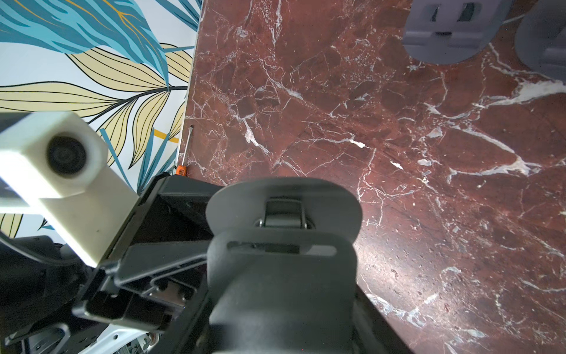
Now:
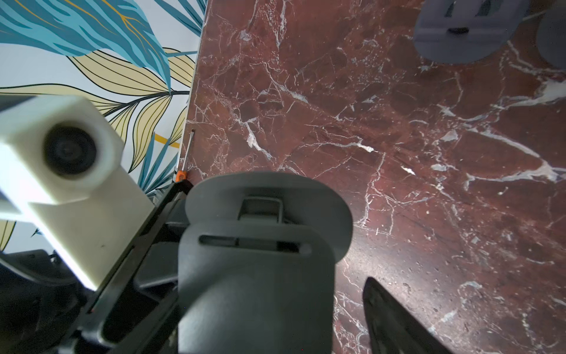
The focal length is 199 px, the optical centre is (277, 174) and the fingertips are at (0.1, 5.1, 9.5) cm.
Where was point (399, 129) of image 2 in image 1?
[388, 125]
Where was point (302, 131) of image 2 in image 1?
[297, 127]
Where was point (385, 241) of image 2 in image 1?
[375, 231]
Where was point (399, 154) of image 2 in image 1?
[388, 150]
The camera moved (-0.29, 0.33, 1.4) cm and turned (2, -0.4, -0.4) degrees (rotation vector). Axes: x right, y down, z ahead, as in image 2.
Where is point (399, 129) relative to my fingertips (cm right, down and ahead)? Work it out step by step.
In image 1: (388, 125)
Lens distortion: small, but non-square pixels can throw off triangulation
Depth by eye ~ 23.5 cm
Right of the camera ~ 14.3 cm
Down from the camera ~ -5.0 cm
From the fingertips = (right, down, depth) - fingertips = (14.3, -5.0, 23.5) - (0.1, 5.1, 9.5) = (14.2, -10.1, 14.0) cm
Would closing now pinch that exact spot? no
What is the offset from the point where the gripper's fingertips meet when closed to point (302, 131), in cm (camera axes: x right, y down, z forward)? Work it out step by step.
In image 1: (297, 127)
Lens distortion: small
Without the rotation = (297, 127) rotated by (-2, 0.4, 0.4) degrees = (299, 134)
Disparity in x = 299 - 302 = -3 px, too small to triangulate
Depth by eye ~ 30.9 cm
Right of the camera ~ 3.8 cm
Down from the camera ~ -6.2 cm
From the fingertips = (right, down, depth) - fingertips = (3.8, -6.2, 30.9) - (0.1, 5.1, 9.5) = (3.7, -11.3, 21.4) cm
Would closing now pinch that exact spot? no
